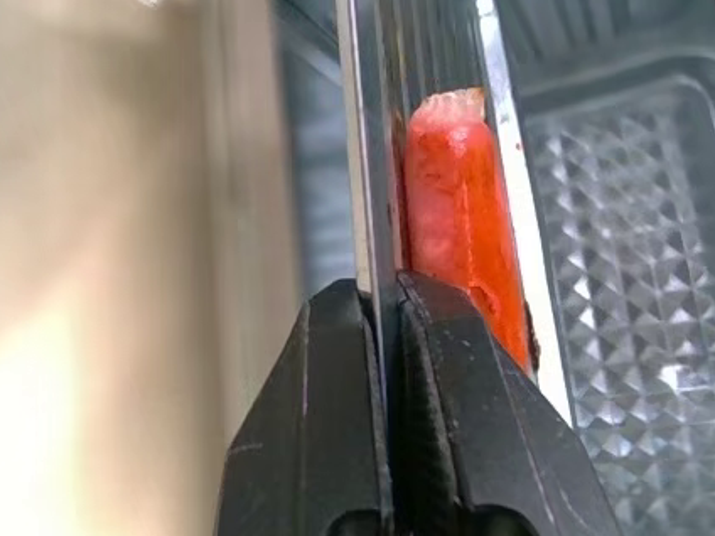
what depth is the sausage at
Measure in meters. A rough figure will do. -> Approximately 0.11 meters.
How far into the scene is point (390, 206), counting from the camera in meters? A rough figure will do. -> Close to 0.10 meters.
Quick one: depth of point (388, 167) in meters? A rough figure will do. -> It's about 0.10 meters away.
